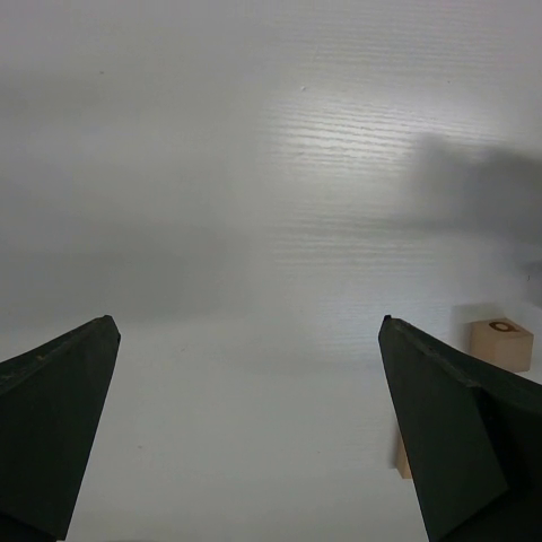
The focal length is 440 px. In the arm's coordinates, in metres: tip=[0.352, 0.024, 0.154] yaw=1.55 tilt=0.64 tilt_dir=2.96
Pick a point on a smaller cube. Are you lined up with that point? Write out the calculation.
Smaller cube: pixel (501, 343)
Spot straight below the gripper: (228, 247)
Gap right in the image ≈ 0.188 m
Gap up in the image ≈ -0.071 m
Image right, in the arm's axes = (cos(yaw), sin(yaw)) = (cos(1.55), sin(1.55)) = (0.021, 1.000)
Image up, in the arm's axes = (-sin(yaw), cos(yaw)) = (-1.000, 0.021)
Move = gap right × image right + gap up × image up = 0.188 × (0.021, 1.000) + (-0.071) × (-1.000, 0.021) = (0.075, 0.187) m
Goal = tip + move = (0.352, 0.024) + (0.075, 0.187) = (0.427, 0.211) m
Length of the move = √(0.075² + 0.187²) = 0.201 m
Lined up (within 0.02 m)? 0.201 ≥ 0.02, so no
